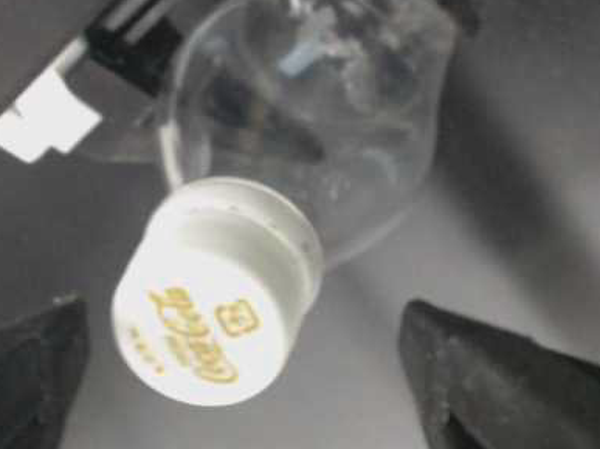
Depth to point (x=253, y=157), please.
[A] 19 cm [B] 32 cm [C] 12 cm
[A]
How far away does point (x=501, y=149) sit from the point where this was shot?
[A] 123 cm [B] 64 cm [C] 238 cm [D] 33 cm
[D]
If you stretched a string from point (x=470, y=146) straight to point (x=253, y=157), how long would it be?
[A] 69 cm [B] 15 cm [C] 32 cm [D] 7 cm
[B]
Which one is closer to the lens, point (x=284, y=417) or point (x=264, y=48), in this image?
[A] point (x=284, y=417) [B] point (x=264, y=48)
[B]
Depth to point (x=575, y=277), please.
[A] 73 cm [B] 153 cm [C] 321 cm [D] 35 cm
[D]
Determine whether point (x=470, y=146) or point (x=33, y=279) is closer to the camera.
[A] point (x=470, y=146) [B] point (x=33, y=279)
[A]
